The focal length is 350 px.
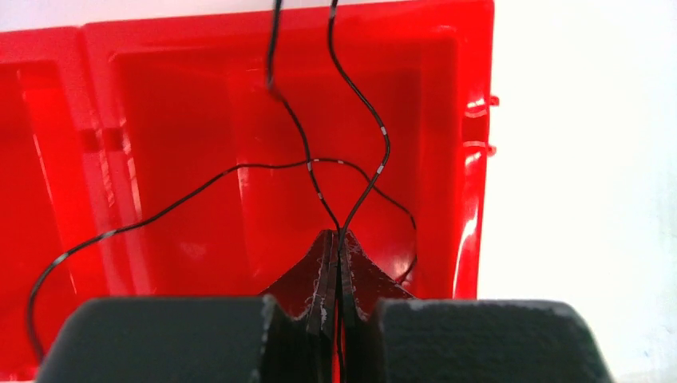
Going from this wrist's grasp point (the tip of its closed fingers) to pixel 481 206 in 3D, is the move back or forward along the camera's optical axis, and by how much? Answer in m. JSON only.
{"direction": "back", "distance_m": 0.048}

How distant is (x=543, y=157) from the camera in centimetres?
16.9

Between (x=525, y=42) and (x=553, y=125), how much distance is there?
0.135 ft

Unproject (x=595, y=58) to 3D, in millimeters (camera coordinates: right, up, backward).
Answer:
(115, 62, -156)

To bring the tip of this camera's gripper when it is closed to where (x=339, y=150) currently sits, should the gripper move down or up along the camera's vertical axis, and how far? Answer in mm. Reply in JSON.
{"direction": "up", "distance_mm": 41}

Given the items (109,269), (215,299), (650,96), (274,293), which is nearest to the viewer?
(215,299)

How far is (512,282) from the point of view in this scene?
0.187 metres

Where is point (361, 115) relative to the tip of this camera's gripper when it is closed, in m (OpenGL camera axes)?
(0.010, 0.058, -0.021)

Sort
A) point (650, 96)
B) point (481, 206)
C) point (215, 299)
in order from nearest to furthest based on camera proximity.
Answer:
point (215, 299)
point (481, 206)
point (650, 96)

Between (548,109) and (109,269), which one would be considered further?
(548,109)

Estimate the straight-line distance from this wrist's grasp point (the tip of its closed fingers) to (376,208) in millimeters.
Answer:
39

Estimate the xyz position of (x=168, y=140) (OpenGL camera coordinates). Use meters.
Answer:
(-0.065, 0.020, -0.129)

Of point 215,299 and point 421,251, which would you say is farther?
point 421,251

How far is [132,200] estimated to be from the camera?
116mm

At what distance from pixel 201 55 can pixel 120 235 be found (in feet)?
0.219

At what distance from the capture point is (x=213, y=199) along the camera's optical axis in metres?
0.164

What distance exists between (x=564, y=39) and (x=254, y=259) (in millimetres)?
190

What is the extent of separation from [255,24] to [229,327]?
8.9 centimetres

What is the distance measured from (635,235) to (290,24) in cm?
19.2

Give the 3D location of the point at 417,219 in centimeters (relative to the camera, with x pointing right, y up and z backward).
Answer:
(3.8, -1.2, -17.6)

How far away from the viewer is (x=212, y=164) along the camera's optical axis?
16.2 cm

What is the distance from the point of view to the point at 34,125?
0.640ft

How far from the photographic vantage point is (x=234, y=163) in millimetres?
178

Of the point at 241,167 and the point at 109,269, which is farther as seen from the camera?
the point at 241,167

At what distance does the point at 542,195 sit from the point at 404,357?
173 millimetres

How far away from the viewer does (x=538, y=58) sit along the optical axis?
15.9 centimetres

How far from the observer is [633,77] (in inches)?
6.14
